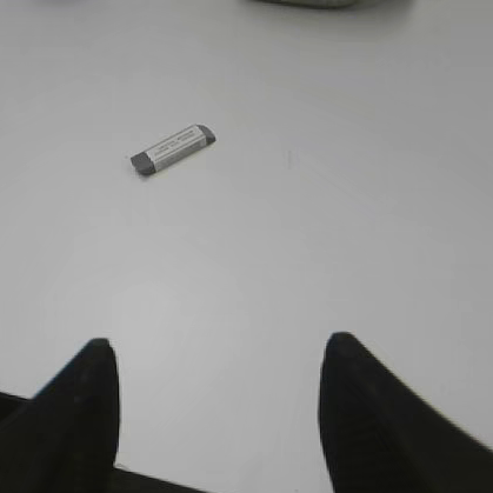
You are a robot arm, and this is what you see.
Input: Looking at the image, how far left or right of the fingertips is the eraser at (194, 138)? Answer in a sentence.
Output: Taken left-right from the claw, the eraser at (194, 138) is located 1.3 centimeters left.
